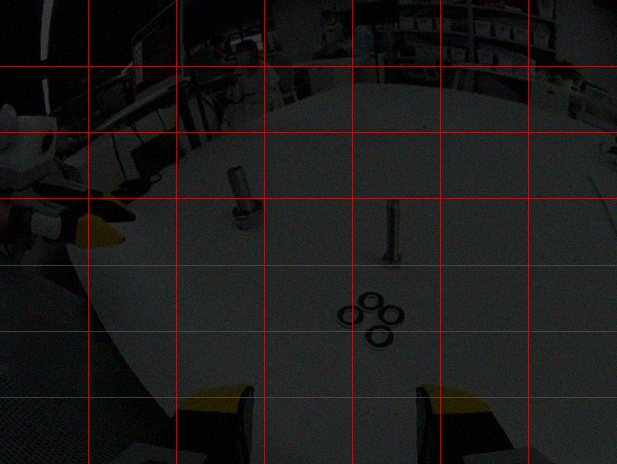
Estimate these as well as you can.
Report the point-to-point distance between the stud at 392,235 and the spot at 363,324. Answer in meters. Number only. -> 0.072
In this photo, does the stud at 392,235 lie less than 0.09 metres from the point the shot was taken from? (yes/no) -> No.
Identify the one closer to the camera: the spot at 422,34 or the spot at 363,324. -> spot at 363,324
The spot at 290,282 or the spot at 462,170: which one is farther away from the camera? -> spot at 462,170
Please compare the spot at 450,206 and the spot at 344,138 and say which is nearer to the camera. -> spot at 450,206
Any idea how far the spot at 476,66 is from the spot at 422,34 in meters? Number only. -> 2.341
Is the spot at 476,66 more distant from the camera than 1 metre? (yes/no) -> Yes.
